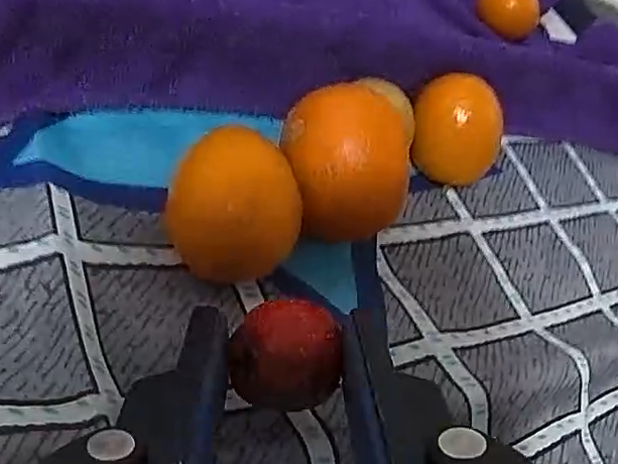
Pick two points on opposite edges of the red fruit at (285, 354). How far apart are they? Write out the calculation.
Real size ≈ 2.2 cm
Endpoints: (285, 299), (285, 410)
Size in pixels = 410 − 299 = 111 px
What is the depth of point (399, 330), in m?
0.155
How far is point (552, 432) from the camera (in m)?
0.148
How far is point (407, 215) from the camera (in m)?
0.190
